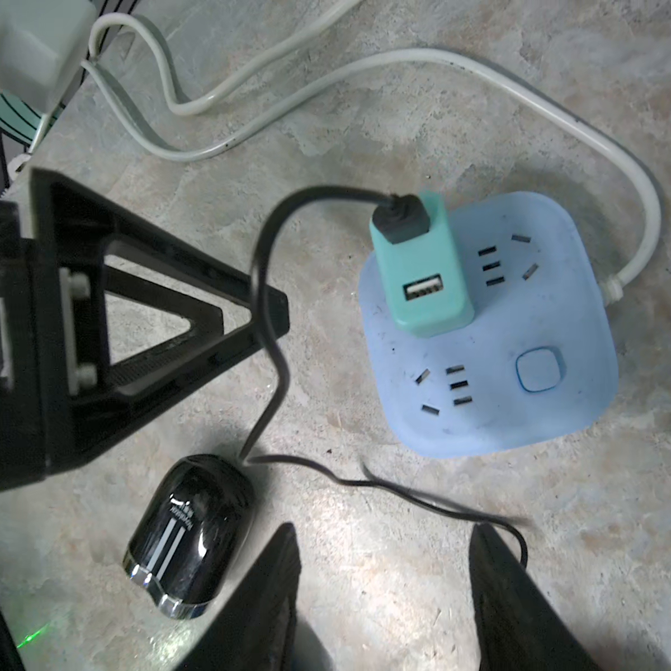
Across, is the black shaver bigger than 8 cm?
[A] No
[B] Yes
Answer:
[A] No
Given the blue socket block and the black shaver, return the one farther from the camera.
[A] the blue socket block
[B] the black shaver
Answer:
[B] the black shaver
I want to know how far the teal charger is from the camera.
[A] 23.9 cm
[B] 48.0 cm
[C] 5.9 cm
[D] 11.9 cm
Answer:
[D] 11.9 cm
